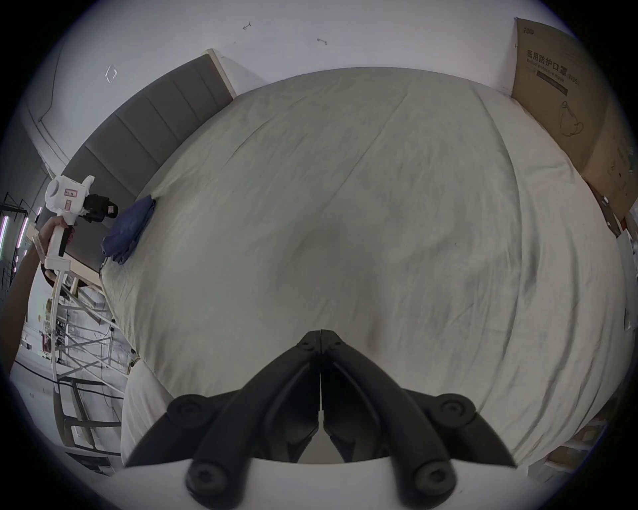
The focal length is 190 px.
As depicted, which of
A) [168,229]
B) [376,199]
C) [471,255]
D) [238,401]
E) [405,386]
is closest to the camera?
[238,401]

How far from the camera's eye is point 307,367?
71 millimetres

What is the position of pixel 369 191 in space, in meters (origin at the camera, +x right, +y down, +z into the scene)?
(0.056, -0.072, 0.198)

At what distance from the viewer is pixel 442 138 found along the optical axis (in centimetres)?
21.6

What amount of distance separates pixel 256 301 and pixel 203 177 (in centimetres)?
30.1

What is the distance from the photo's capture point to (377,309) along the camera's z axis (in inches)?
5.66

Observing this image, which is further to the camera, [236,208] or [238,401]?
[236,208]

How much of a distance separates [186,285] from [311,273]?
0.557 ft

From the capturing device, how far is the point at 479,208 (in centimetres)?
15.6

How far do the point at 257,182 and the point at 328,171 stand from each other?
4.16 inches

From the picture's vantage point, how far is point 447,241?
15.1cm

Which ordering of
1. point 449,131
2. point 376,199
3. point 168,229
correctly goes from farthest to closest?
point 168,229, point 449,131, point 376,199

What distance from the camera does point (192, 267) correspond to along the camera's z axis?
0.705 ft

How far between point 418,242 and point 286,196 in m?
0.159

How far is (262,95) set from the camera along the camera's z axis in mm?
562

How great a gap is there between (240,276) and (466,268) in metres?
0.224

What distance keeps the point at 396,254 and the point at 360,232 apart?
0.041 m

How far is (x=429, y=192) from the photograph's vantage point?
179 millimetres

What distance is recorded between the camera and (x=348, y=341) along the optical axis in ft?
0.455

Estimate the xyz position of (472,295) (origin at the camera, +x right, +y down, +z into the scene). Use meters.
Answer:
(0.132, 0.035, 0.126)

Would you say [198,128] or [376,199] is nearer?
[376,199]

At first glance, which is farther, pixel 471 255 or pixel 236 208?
pixel 236 208

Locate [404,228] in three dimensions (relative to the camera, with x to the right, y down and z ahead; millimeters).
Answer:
(82, -26, 168)
